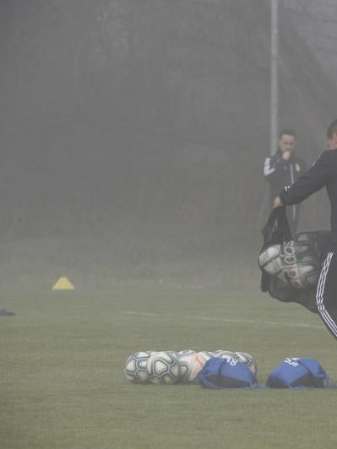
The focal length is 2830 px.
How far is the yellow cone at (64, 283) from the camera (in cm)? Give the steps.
Edges: (51, 288), (75, 288)
Real size ≈ 39.5 cm
Size in the image = 75 - 51 = 24 px
Distance from the camera = focal length · real size / size in the image = 2830 · 39.5 / 24 = 4657.7 cm
